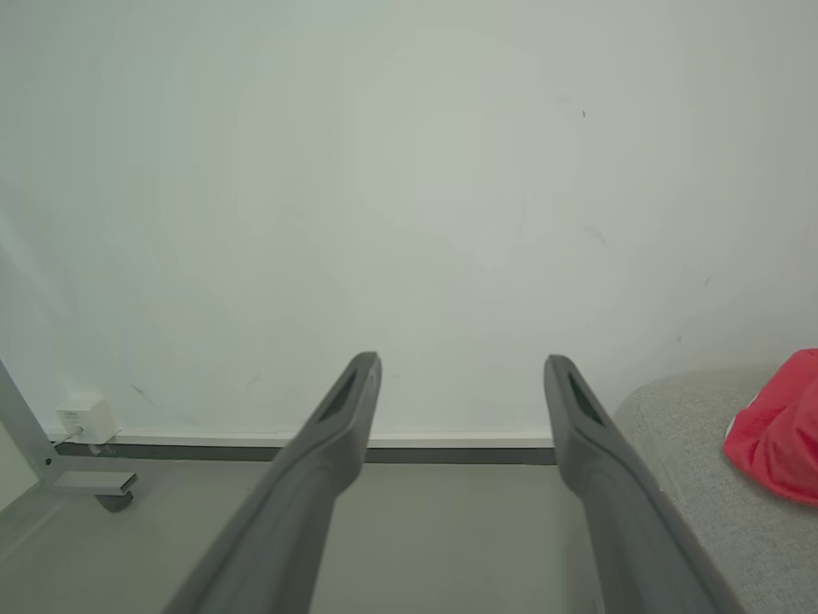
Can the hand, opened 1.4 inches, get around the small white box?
no
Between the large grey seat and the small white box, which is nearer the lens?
the large grey seat
